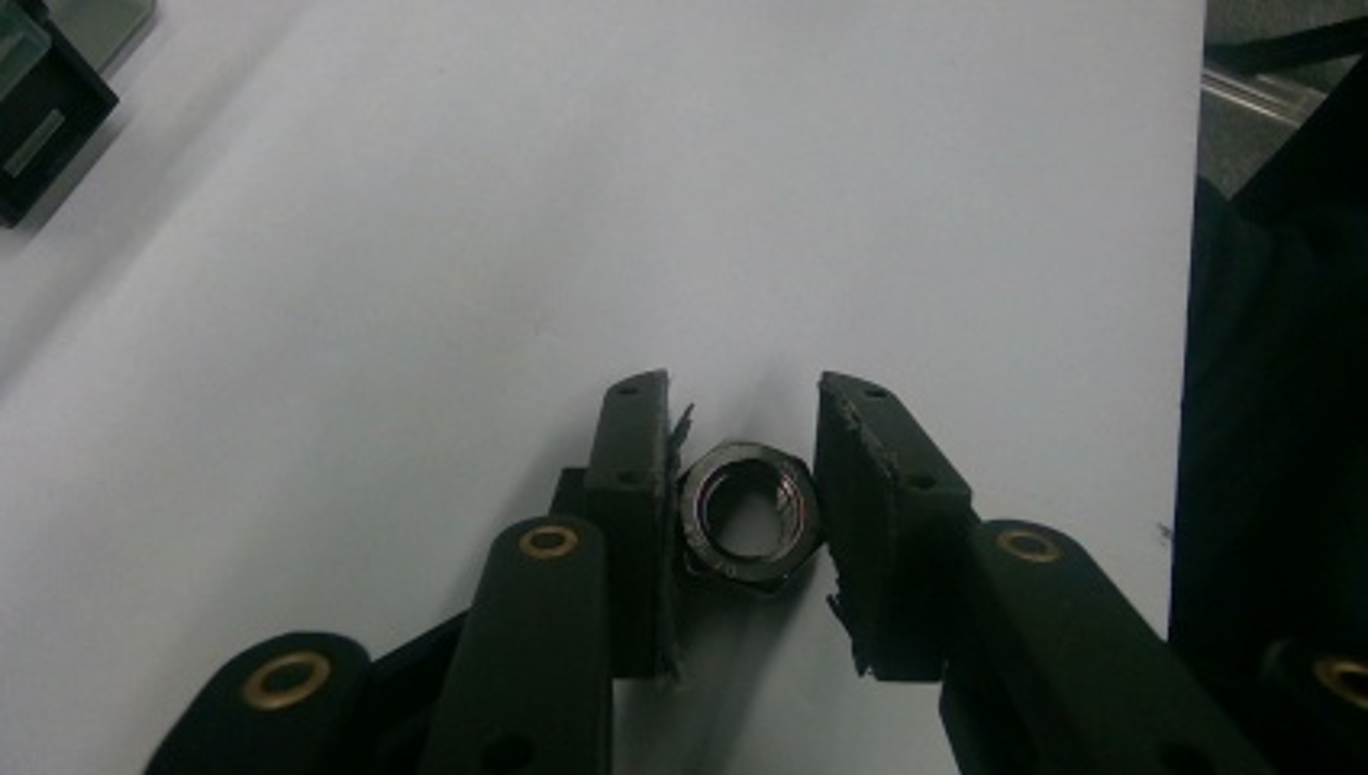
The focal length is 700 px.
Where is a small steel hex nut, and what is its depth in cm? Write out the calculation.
Position in the image: (746, 463)
Opposite edges: (751, 444), (751, 589)
Apparent size = 589 − 444 = 145 px
Physical size ≈ 1.8 cm
Depth = focal length × physical size / apparent size = 700 × 1.8 / 145 = 8.7 cm
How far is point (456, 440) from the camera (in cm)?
11.1
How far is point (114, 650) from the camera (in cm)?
9.4
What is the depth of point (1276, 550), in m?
0.198
